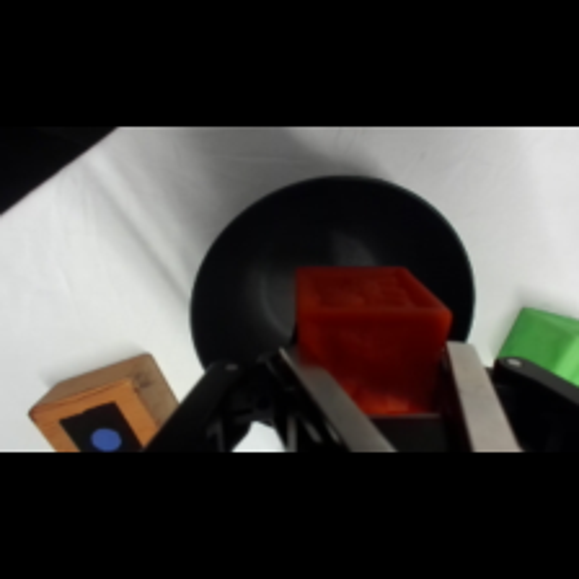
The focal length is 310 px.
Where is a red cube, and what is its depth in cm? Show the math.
Pixel: (368, 324)
Opposite edges: (298, 341), (443, 341)
Span in the image = 443 - 298 = 145 px
Actual span ≈ 5.0 cm
Distance = focal length · actual span / span in the image = 310 · 5.0 / 145 = 10.7 cm
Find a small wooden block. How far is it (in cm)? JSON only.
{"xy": [107, 414], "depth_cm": 23.7}
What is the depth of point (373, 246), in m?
0.231
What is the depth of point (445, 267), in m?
0.194
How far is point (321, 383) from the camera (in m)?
0.090
